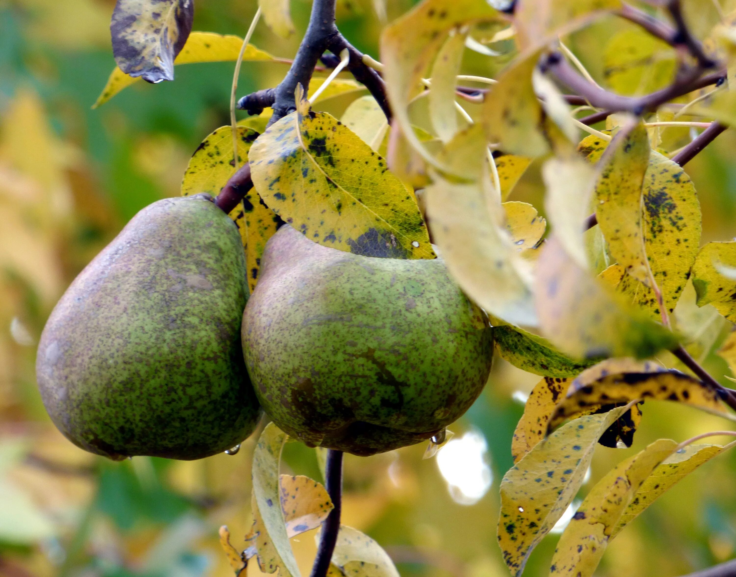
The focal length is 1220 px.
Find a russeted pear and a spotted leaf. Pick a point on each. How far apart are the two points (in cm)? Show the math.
Russeted pear: pixel (153, 340), depth ~ 38.7 cm
Spotted leaf: pixel (192, 56), depth ~ 48.6 cm
Difference in the image plane ~ 10.9 cm
Depth difference = 48.6 - 38.7 = 9.9 cm
Total distance = sqrt(difference in the image plane**2 + depth difference**2) = sqrt(10.9**2 + 9.9**2) = 14.7 cm
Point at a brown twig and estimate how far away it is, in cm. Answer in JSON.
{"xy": [235, 189], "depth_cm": 43.8}
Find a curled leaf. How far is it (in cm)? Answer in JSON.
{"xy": [335, 189], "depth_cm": 37.7}
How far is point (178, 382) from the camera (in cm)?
38.9
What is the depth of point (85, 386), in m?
0.391
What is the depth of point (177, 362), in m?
0.388
